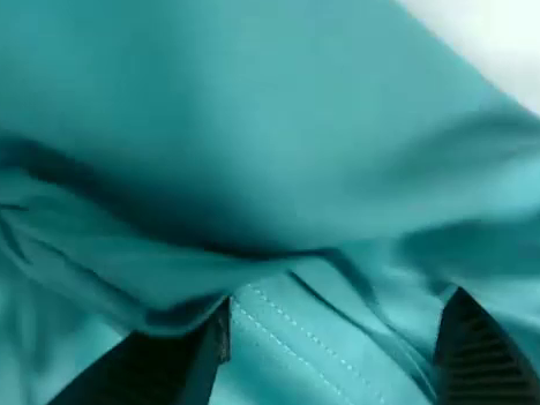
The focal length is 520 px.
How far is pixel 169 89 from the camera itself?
121mm

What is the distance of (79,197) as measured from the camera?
0.427ft

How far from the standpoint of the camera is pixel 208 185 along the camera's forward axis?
0.422 feet

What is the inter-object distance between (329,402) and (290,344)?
2.2cm

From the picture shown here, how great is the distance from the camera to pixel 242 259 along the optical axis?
0.135 m

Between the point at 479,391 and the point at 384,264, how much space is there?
2.07 inches

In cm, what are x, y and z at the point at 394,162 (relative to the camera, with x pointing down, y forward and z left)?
(-1.0, 13.0, -3.1)

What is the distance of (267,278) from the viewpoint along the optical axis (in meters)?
0.138

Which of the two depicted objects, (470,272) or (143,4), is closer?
(143,4)

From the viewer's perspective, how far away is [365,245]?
0.454 feet

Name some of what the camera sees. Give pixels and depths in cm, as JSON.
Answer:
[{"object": "teal shirt", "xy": [235, 95], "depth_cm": 12.2}]

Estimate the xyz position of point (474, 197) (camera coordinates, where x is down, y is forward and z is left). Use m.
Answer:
(-0.001, 0.133, -0.052)

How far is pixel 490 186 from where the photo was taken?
13.2cm

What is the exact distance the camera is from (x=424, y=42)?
4.78 inches

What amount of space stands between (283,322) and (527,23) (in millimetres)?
95

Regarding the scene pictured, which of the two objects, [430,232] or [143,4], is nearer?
[143,4]
